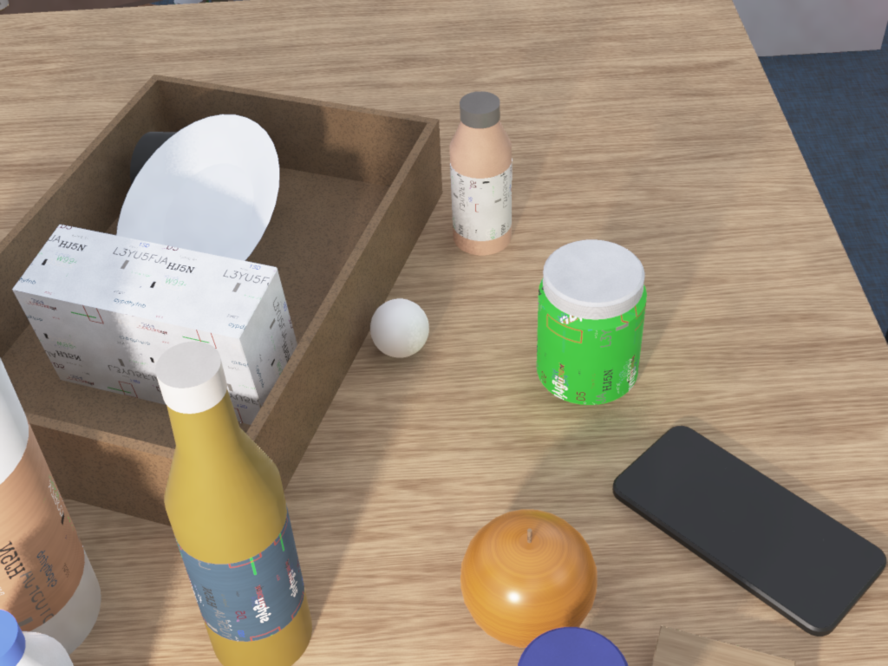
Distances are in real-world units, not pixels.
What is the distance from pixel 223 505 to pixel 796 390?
0.435m

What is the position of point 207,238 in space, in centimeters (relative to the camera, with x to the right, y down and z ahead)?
(-17.8, -7.1, 87.5)

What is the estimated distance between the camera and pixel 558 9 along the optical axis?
120.5cm

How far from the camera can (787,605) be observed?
2.249 feet

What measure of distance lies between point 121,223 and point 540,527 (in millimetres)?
442

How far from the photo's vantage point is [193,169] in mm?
907

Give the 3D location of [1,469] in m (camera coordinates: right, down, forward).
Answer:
(-0.222, 0.068, 0.582)

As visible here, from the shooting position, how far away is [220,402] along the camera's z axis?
0.542m

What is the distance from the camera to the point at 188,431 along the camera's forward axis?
1.787 feet

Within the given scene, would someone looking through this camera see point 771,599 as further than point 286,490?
No

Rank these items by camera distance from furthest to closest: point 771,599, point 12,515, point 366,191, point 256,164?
point 366,191, point 256,164, point 771,599, point 12,515

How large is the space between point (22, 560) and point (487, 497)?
0.290m

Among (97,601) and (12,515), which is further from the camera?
(97,601)

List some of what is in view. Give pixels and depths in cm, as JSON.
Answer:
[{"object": "bottle", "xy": [231, 519], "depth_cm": 57.5}]

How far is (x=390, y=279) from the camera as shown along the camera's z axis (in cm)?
90.1

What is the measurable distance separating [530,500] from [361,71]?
542mm

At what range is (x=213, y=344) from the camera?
745 mm

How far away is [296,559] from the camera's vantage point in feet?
2.105
